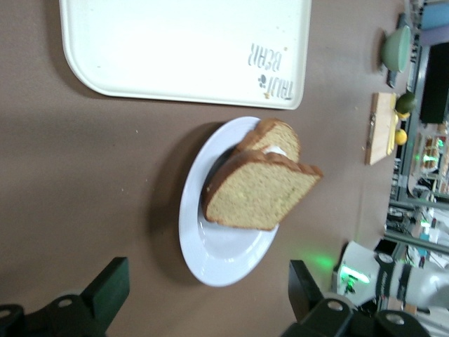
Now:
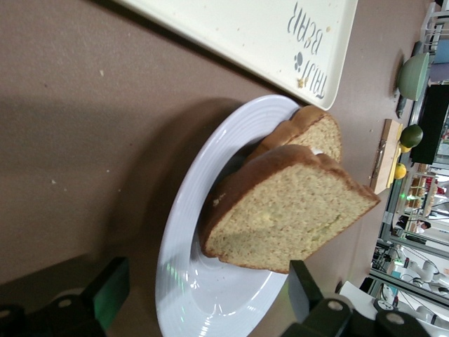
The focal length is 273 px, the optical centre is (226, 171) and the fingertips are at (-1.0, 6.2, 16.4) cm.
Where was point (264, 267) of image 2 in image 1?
[250, 226]
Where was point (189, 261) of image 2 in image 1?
[197, 227]
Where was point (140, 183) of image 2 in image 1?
[165, 182]
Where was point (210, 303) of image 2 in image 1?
[217, 253]
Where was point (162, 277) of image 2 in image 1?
[182, 238]
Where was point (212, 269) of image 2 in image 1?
[216, 231]
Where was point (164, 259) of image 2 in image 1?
[182, 226]
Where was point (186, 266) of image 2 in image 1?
[197, 230]
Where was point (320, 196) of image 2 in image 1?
[273, 178]
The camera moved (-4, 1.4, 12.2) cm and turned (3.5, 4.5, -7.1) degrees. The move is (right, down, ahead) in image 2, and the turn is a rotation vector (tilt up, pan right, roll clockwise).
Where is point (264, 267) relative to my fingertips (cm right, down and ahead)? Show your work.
In image 1: (250, 226)
Lens distortion: small
Without the rotation = (250, 226) rotated by (-3.5, -4.5, 7.1) degrees = (221, 245)
Shift in x = 221 - 264 = -43 px
Pixels from centre = 221 - 226 = -5 px
Depth = (focal length × move right - pixels from centre × move ahead) / shift = (273 × (-4) - (-5) × 12.2) / (-43) = (-1092 - (-61)) / (-43) = -1031 / (-43) = 24.0 cm
Right of the camera = (x - centre x) × depth / focal length = (264 - 226) × 24.0 / 273 = 3.3 cm
Down from the camera = (y - centre y) × depth / focal length = (267 - 171) × 24.0 / 273 = 8.4 cm
Offset = (right, down, depth) - fingertips = (3.3, 8.4, 24.0) - (-1.0, 6.2, 16.4) = (4.3, 2.2, 7.6) cm
If I closed now, would that point be between the fingertips? no
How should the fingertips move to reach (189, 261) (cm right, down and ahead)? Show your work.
In image 1: (197, 227)
Lens distortion: small
Without the rotation = (197, 227) rotated by (-3.5, -4.5, 7.1) degrees = (167, 240)
Shift in x = 167 - 189 = -22 px
Pixels from centre = 167 - 226 = -59 px
Depth = (focal length × move right - pixels from centre × move ahead) / shift = (273 × (-4) - (-59) × 12.2) / (-22) = (-1092 - (-719.8)) / (-22) = -372.2 / (-22) = 16.9 cm
Right of the camera = (x - centre x) × depth / focal length = (189 - 226) × 16.9 / 273 = -2.3 cm
Down from the camera = (y - centre y) × depth / focal length = (261 - 171) × 16.9 / 273 = 5.6 cm
Offset = (right, down, depth) - fingertips = (-2.3, 5.6, 16.9) - (-1.0, 6.2, 16.4) = (-1.3, -0.6, 0.5) cm
If I closed now, would that point be between the fingertips? yes
